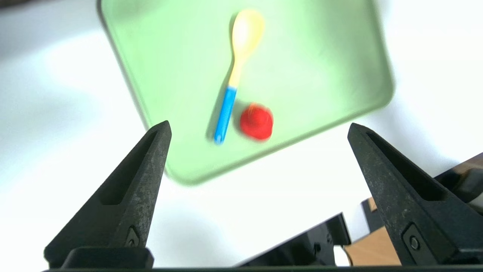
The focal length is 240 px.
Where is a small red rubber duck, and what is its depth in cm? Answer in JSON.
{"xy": [257, 117], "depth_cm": 31.6}
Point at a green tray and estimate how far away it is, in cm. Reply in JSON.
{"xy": [316, 76], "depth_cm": 37.6}
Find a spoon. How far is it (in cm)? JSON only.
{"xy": [249, 25], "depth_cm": 33.8}
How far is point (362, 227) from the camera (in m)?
0.42
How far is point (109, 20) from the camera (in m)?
0.29
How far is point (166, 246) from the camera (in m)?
0.33
